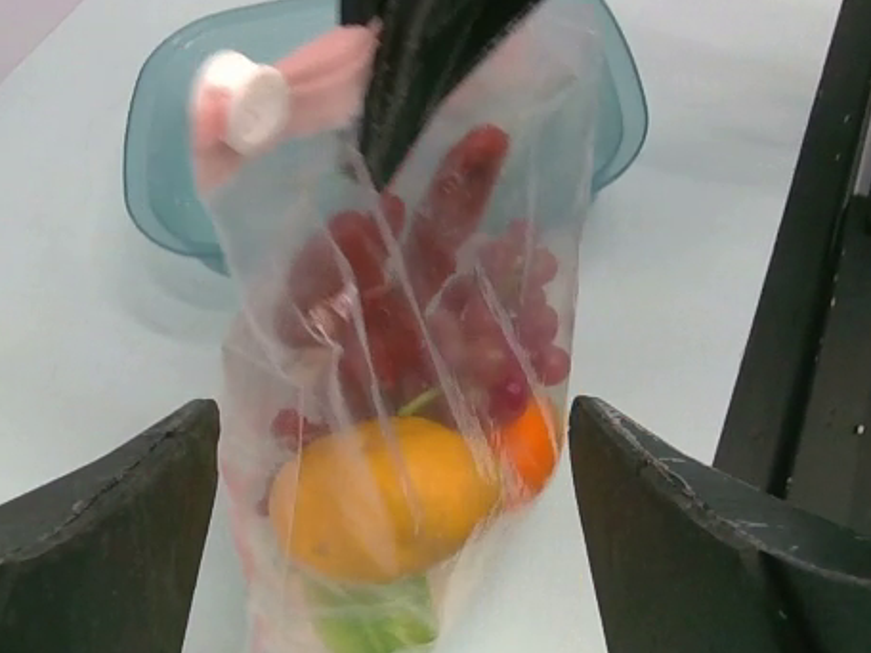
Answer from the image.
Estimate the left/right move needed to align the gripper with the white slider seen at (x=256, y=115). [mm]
25 mm to the left.
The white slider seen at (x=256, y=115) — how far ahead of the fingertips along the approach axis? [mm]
36 mm.
